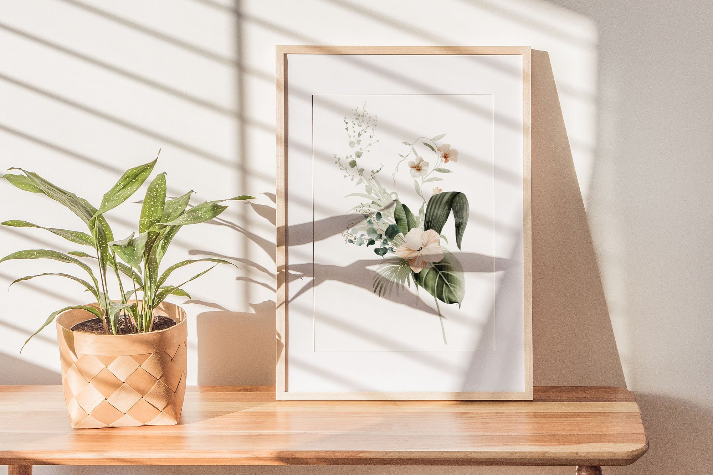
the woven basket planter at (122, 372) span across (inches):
6.6
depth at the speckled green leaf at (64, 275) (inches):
34.9
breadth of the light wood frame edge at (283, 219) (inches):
14.7
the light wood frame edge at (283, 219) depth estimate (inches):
39.1
